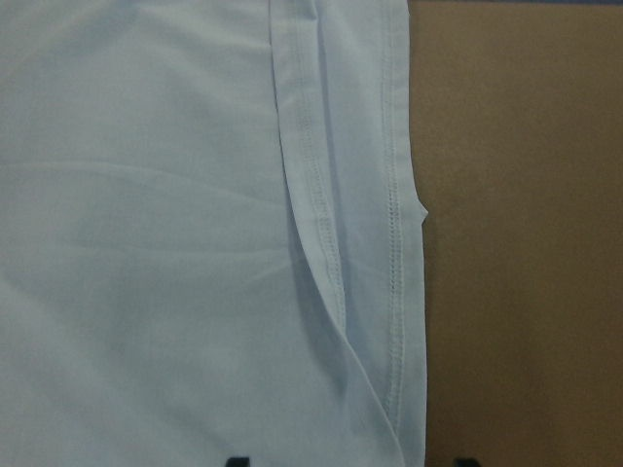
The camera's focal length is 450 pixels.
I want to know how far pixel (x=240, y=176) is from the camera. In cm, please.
Estimated at 26.9 cm.

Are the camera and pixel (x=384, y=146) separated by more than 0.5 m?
nope

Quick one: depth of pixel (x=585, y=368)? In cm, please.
It's about 21.7 cm away.

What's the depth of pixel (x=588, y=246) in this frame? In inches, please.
Estimated at 9.7 in.

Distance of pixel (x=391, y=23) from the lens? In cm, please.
Somewhere near 32.3 cm.

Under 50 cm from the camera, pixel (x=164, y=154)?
yep

